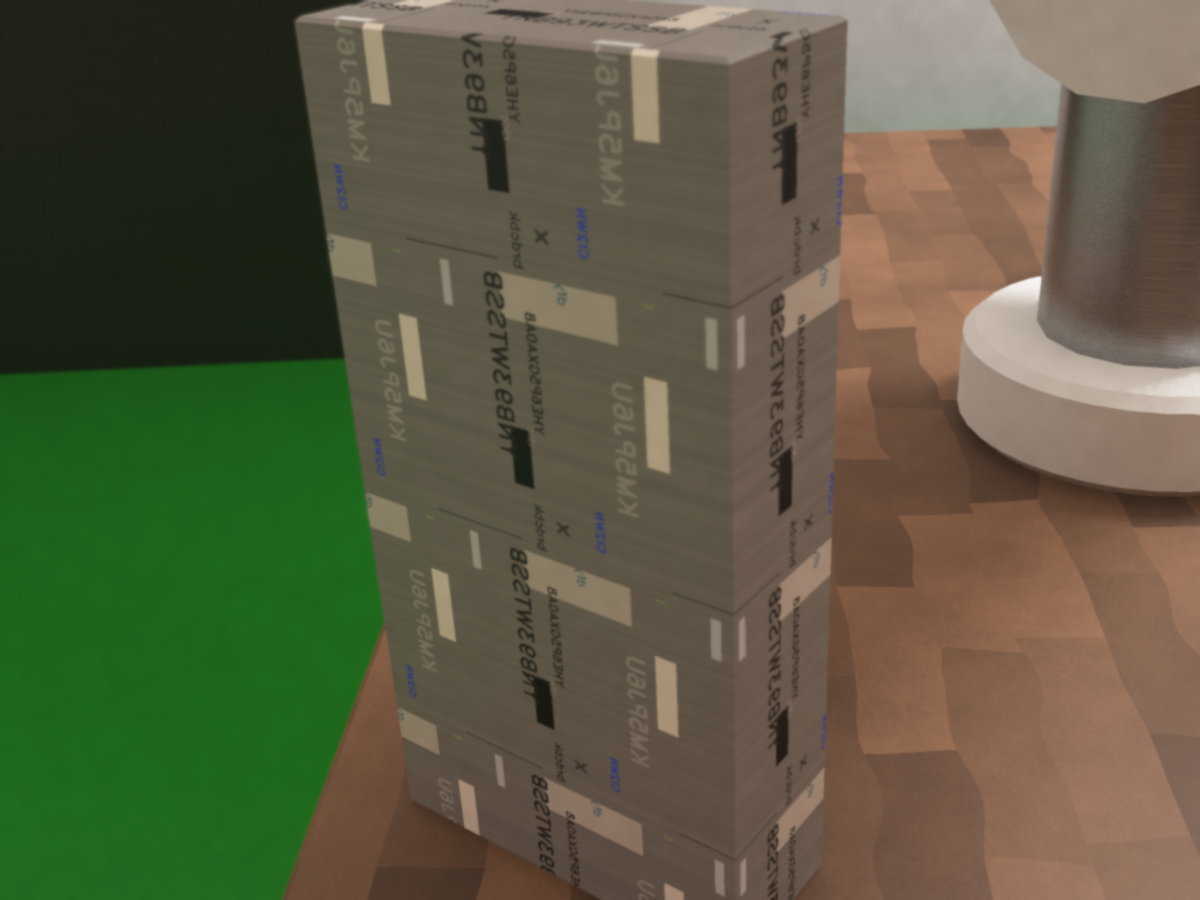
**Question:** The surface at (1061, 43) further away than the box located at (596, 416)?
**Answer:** yes

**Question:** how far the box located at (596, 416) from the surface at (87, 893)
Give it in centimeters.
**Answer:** That's roughly 158.8cm.

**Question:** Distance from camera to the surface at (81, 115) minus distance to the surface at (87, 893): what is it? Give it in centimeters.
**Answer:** About 114.0cm further away.

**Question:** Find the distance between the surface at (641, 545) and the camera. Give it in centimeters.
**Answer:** It's roughly 24.2cm from the lens.

